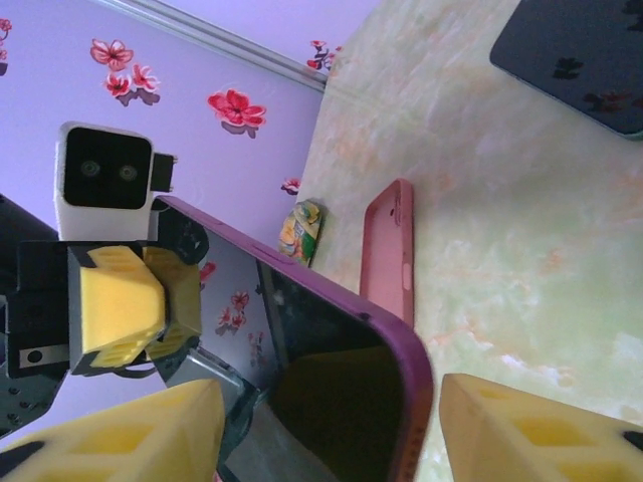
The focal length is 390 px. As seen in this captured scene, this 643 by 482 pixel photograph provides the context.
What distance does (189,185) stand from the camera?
2.490ft

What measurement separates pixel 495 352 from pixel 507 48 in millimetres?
202

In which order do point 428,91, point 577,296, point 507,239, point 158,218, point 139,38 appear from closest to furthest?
point 577,296 < point 158,218 < point 507,239 < point 428,91 < point 139,38

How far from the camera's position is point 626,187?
0.18 m

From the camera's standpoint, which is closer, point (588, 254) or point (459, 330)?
point (588, 254)

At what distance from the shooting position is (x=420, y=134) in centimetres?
36.5

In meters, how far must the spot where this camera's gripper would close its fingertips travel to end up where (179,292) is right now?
0.09

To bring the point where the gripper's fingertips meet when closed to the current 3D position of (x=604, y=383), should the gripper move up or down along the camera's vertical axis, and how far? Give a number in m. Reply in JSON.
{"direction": "down", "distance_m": 0.024}

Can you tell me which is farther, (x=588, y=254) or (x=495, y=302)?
(x=495, y=302)

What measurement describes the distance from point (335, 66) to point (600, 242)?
0.64 meters

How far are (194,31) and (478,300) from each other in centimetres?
74.8

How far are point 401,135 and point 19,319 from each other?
346 millimetres

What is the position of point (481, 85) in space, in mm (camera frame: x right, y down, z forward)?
(121, -120, 298)

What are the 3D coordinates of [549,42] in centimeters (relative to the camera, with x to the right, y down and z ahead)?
(13.4, -11.9, 23.1)

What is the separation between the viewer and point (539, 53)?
0.24 metres

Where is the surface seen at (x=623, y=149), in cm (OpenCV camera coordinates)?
(14.2, -4.4, 18.4)

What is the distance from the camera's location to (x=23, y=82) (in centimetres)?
66.5

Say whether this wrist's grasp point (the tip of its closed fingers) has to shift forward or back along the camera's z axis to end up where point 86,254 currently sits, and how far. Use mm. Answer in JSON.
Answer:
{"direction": "forward", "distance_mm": 80}

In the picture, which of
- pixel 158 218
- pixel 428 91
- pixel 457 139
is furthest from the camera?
pixel 428 91

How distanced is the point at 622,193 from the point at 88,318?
23.8 centimetres

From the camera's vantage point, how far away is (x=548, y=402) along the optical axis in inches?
2.90

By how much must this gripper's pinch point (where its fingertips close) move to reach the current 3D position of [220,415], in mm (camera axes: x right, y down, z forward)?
(-26, 4, -2)

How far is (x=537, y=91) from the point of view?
24.4cm

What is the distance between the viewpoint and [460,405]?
0.256ft

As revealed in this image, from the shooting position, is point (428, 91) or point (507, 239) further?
point (428, 91)

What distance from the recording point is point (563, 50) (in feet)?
0.72

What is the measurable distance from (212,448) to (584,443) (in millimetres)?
71
